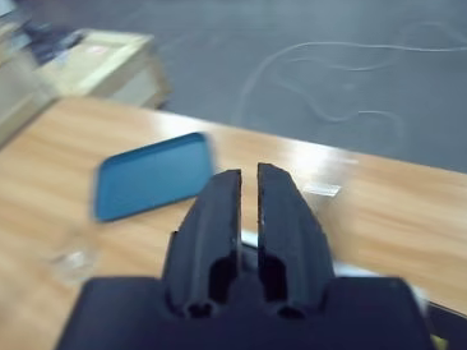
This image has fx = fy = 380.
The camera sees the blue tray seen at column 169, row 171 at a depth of 0.72 m.
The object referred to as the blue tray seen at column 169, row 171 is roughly 0.22 m long.
